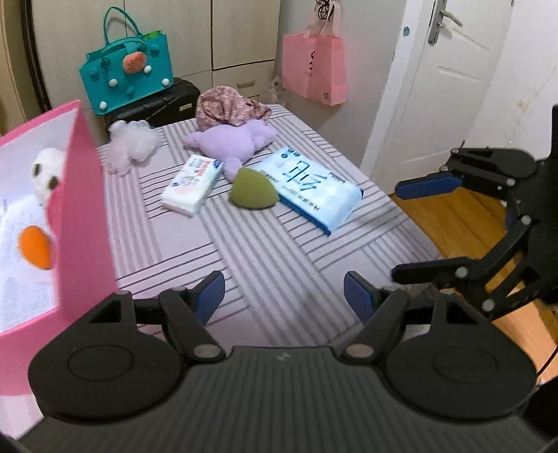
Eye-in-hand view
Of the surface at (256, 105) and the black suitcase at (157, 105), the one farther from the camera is the black suitcase at (157, 105).
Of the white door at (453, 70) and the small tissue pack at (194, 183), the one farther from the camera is the white door.
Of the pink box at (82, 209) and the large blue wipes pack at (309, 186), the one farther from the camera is the large blue wipes pack.
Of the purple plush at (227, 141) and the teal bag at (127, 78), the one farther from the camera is the teal bag.
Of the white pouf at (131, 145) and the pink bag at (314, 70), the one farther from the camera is the pink bag.
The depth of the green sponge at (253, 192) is 260 mm.
